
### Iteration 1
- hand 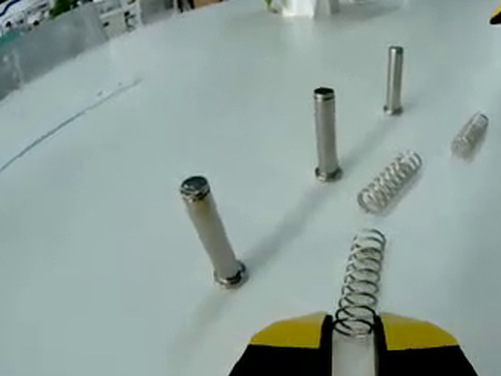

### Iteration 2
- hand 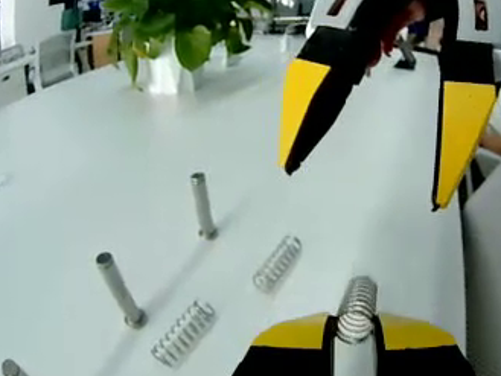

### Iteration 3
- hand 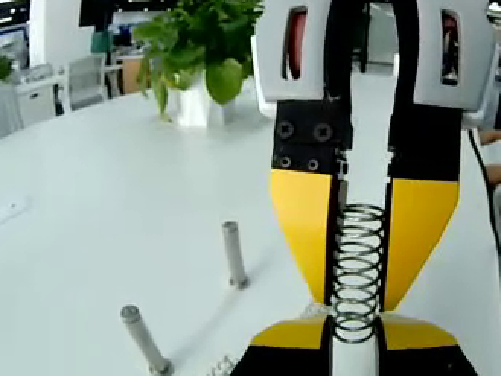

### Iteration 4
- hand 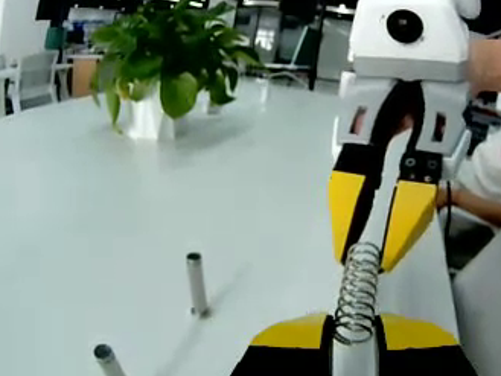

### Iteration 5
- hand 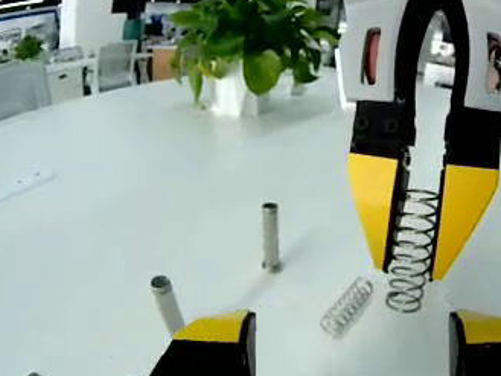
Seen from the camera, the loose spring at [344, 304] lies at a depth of 8 inches.
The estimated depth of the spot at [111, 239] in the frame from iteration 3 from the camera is 13 inches.
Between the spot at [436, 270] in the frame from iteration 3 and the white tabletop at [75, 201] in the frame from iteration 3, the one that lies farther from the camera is the white tabletop at [75, 201] in the frame from iteration 3.
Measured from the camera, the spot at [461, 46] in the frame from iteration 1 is 15 inches away.
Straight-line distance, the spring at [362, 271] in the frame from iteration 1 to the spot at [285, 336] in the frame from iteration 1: 3 inches.
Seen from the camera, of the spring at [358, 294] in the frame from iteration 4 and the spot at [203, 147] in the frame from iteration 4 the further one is the spot at [203, 147] in the frame from iteration 4.
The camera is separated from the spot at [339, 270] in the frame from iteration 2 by 9 inches.
